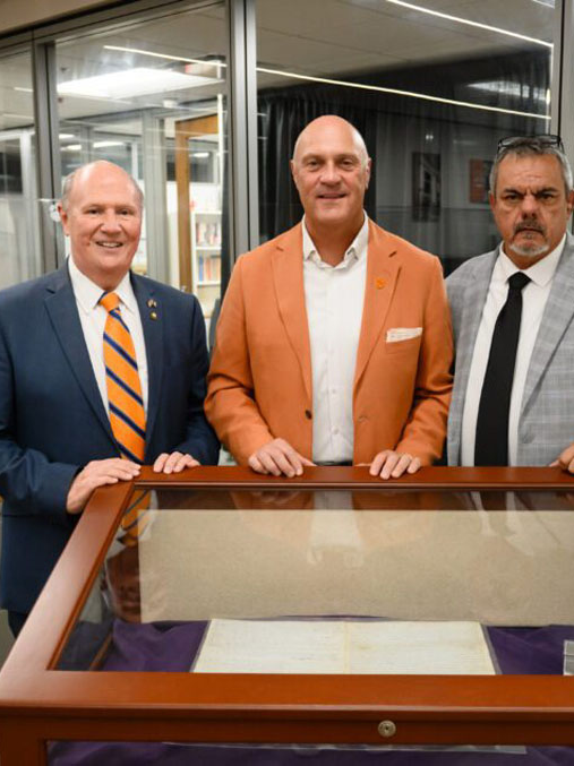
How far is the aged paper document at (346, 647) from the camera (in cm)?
101.1
